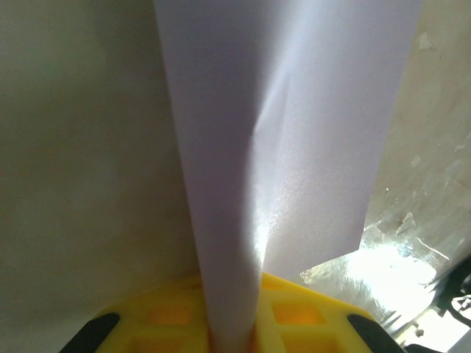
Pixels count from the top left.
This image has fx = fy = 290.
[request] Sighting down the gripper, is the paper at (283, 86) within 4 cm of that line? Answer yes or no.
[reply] No.
